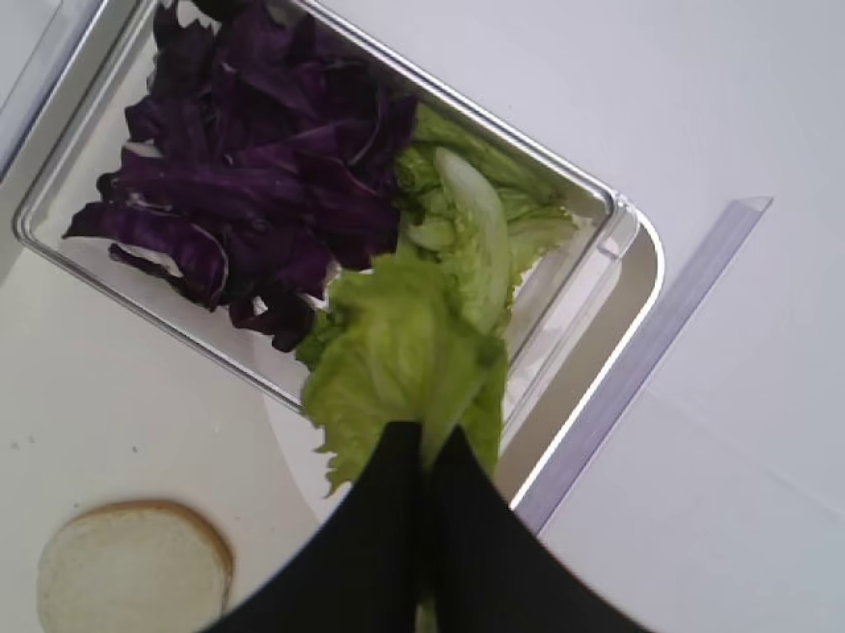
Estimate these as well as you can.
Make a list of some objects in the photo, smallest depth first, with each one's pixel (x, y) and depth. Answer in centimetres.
1. purple lettuce leaf: [345, 140]; 24.9 cm
2. purple lettuce leaf: [167, 28]; 25.5 cm
3. purple lettuce leaf: [254, 197]; 25.8 cm
4. purple lettuce leaf: [182, 63]; 25.8 cm
5. purple lettuce leaf: [176, 127]; 26.3 cm
6. purple lettuce leaf: [119, 253]; 27.5 cm
7. purple lettuce leaf: [202, 261]; 27.6 cm
8. purple lettuce leaf: [287, 317]; 28.0 cm
9. bread slice: [148, 567]; 28.9 cm
10. clear plastic tray: [556, 301]; 28.9 cm

